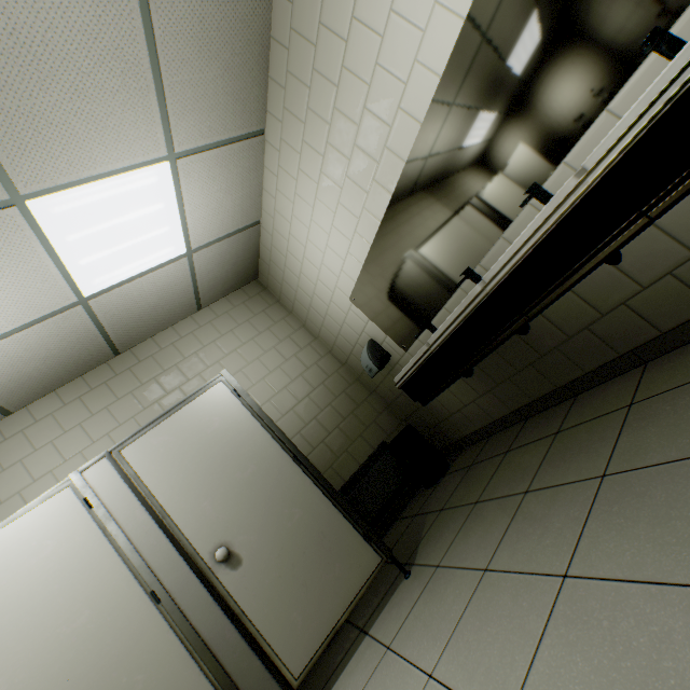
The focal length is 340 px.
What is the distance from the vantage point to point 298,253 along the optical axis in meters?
3.76

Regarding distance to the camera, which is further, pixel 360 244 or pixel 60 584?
pixel 360 244

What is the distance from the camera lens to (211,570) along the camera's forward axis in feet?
6.78

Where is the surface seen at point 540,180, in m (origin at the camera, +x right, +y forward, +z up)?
(1.05, 1.86, 0.88)

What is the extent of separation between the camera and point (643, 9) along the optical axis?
1.32 meters

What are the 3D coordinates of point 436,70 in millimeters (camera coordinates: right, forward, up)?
(503, 1906, 1516)

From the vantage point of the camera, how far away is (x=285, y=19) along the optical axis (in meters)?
2.35

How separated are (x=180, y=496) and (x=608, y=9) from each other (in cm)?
325

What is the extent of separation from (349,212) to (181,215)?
1.49 m

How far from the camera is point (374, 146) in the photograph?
2416 mm

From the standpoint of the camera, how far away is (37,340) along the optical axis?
9.37 feet

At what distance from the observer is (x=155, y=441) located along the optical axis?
234cm

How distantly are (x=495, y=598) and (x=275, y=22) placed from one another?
364 centimetres

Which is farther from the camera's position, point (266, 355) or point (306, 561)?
point (266, 355)

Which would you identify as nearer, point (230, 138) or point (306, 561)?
point (306, 561)

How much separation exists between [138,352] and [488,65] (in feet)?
13.0

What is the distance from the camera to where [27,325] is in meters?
2.71

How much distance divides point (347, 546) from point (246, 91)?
3410mm

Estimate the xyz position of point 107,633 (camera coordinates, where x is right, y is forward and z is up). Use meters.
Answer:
(-1.24, 1.80, -1.50)

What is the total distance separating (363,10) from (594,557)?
9.50 ft

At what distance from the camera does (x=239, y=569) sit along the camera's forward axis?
2.11 meters

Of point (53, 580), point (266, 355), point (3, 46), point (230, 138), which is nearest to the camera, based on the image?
point (3, 46)

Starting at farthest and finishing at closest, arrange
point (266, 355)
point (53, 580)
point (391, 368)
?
point (266, 355), point (391, 368), point (53, 580)
